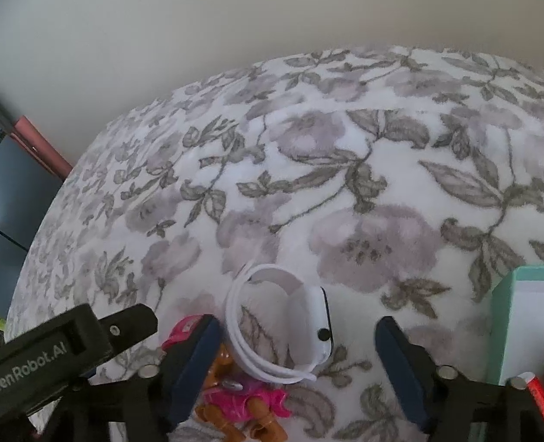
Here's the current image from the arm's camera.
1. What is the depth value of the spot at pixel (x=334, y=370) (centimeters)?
12 cm
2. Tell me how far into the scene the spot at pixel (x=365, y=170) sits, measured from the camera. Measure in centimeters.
18 cm
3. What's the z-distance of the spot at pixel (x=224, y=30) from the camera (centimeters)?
36 cm
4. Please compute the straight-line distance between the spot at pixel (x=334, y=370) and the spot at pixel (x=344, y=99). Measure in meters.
0.23 m
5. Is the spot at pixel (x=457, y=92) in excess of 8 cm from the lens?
yes
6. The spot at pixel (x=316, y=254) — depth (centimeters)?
16 cm
